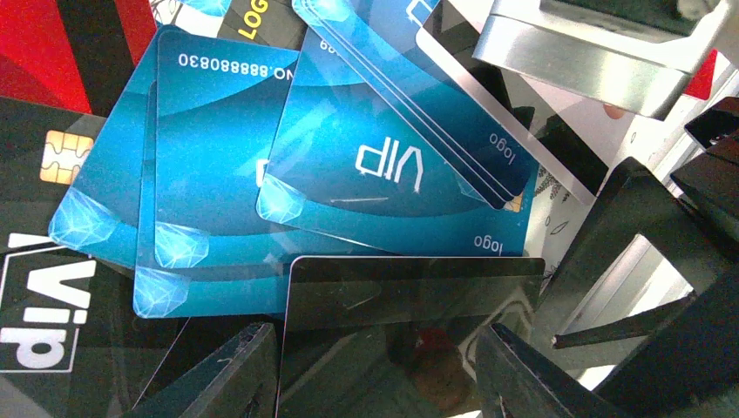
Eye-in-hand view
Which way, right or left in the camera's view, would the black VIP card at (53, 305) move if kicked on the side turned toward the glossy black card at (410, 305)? Left
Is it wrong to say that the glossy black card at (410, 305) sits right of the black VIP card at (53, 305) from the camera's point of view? No
